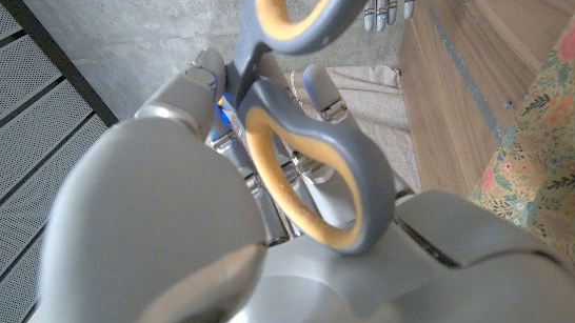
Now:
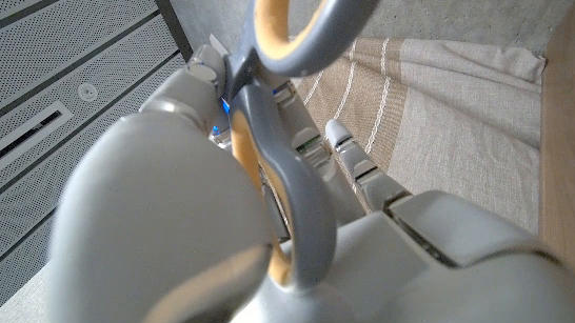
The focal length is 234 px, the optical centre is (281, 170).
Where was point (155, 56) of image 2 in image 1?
[66, 123]
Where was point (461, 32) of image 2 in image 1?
[344, 59]
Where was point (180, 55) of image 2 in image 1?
[96, 116]
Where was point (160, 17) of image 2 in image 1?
[66, 82]
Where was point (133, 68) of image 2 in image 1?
[41, 141]
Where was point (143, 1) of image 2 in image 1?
[43, 70]
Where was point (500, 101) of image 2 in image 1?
[380, 104]
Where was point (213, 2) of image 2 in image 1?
[126, 61]
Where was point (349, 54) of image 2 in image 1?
hidden
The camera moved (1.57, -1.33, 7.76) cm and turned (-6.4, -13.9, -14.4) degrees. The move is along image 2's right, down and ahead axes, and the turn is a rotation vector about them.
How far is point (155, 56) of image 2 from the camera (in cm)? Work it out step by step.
Same point in image 1: (66, 123)
Lens distortion: small, but non-square pixels can throw off triangulation
Depth by eye: about 127.5 cm
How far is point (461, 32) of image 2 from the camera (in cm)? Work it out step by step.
Same point in image 1: (344, 59)
Lens distortion: small, but non-square pixels can throw off triangulation
Depth by eye: about 71.5 cm
